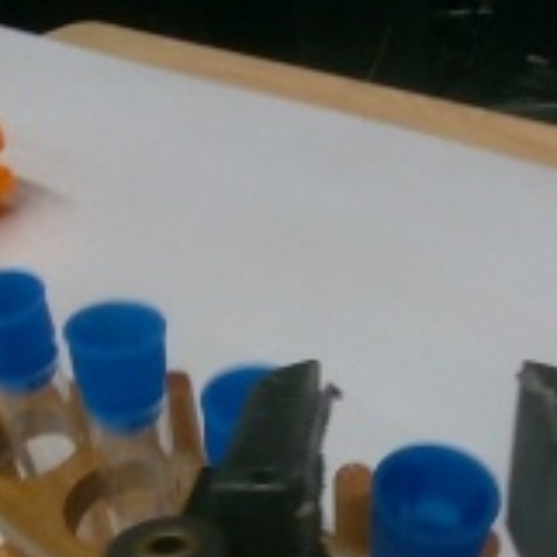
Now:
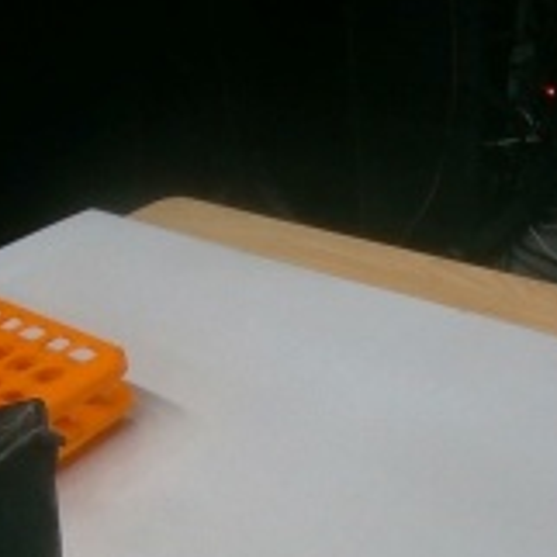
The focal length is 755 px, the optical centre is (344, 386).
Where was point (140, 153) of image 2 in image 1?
[68, 5]
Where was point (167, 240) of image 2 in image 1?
[73, 54]
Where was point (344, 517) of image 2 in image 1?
[216, 288]
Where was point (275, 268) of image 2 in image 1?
[178, 80]
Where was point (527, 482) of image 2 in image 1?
[401, 260]
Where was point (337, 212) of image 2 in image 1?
hidden
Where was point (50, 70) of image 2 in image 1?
out of view
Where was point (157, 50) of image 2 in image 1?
out of view
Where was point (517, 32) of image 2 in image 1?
out of view
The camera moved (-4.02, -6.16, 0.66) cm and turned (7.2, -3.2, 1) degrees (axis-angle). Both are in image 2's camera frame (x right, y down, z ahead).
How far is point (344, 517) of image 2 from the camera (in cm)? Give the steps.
Same point in image 1: (216, 288)
Lens distortion: small
Corrected for the turn = (216, 288) rotated by (-7.2, 3.2, -1) degrees = (259, 386)
Disparity in y = 386 - 517 = -131 px
Pixels from centre = 386 - 386 = 0 px
Depth = (focal length × move down - pixels from centre × move ahead) / disparity = (755 × (-6.16) - 0 × 0.66) / (-131) = (-4650.8 - 0) / (-131) = -4650.8 / (-131) = 35.5 cm
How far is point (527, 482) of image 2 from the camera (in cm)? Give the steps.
Same point in image 1: (401, 260)
Lens distortion: small
Corrected for the turn = (401, 260) rotated by (-7.2, 3.2, -1) degrees = (441, 354)
Disparity in y = 354 - 482 = -128 px
Pixels from centre = 354 - 386 = -32 px
Depth = (focal length × move down - pixels from centre × move ahead) / disparity = (755 × (-6.16) - (-32) × 0.66) / (-128) = (-4650.8 - (-21.12)) / (-128) = -4629.68 / (-128) = 36.2 cm
